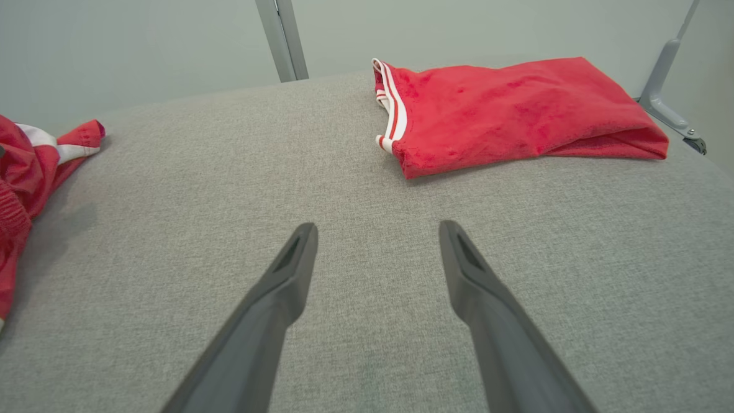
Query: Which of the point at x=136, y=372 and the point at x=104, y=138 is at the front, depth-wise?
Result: the point at x=136, y=372
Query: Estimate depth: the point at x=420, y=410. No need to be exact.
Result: 0.14 m
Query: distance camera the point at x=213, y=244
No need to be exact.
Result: 0.20 m
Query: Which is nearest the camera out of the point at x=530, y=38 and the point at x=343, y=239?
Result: the point at x=343, y=239
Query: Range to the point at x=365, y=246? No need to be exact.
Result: 0.19 m
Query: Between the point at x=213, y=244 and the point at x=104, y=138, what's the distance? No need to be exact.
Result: 0.26 m
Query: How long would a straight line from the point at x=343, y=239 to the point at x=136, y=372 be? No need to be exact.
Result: 0.13 m
